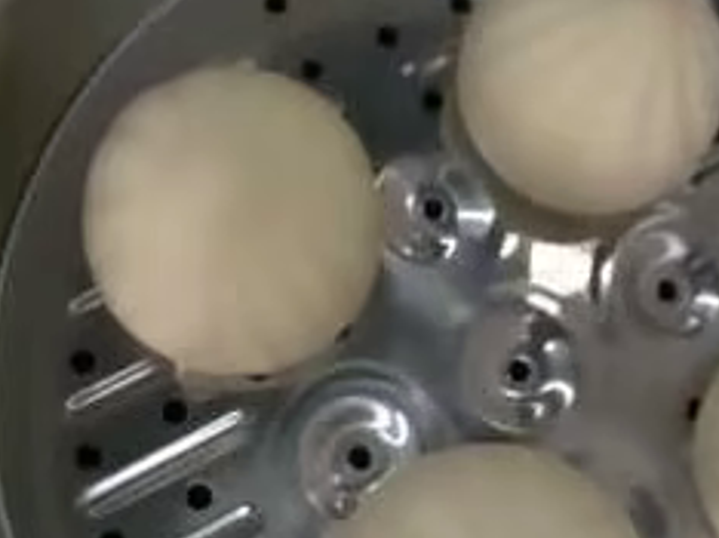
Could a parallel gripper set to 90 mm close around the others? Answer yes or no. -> Yes.
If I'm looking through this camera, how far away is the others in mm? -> 229 mm.
